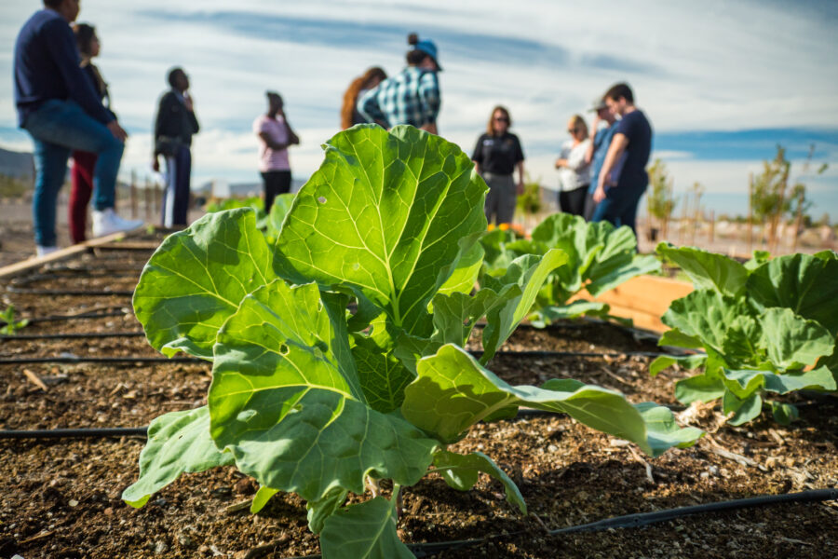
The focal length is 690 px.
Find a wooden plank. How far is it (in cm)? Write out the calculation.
Position in the image: (642, 299)
Edges: (572, 299), (692, 290)
Size in pixels = sqrt((692 - 572)**2 + (299 - 290)**2) = 120 px
True size ~ 66.7 cm
Distance = focal length * true size / size in pixels = 690 * 66.7 / 120 = 383.5 cm
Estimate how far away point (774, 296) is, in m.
2.500
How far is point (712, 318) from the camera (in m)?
2.546
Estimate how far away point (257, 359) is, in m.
1.670
